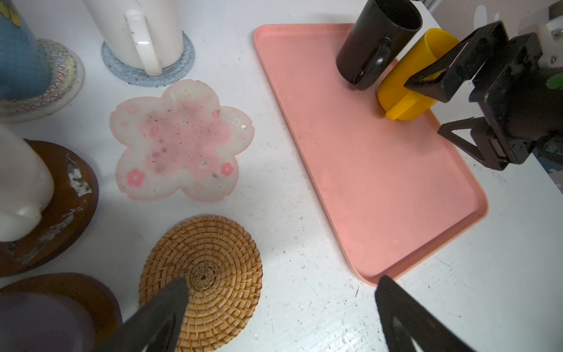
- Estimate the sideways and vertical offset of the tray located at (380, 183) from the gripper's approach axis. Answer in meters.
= 0.14 right, 0.05 down
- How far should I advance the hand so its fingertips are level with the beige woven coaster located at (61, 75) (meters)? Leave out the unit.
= 0.18
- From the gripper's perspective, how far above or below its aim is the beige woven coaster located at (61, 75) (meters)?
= 0.08 up
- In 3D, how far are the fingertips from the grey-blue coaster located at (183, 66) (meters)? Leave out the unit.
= 0.28
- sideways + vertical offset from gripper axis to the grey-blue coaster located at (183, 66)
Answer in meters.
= 0.12 left, 0.09 up
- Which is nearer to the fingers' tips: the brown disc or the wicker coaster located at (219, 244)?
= wicker coaster
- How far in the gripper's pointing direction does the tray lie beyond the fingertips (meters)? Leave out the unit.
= 0.18
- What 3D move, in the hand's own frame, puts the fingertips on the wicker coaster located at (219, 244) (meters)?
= 0.06 left, 0.06 down, 0.09 forward
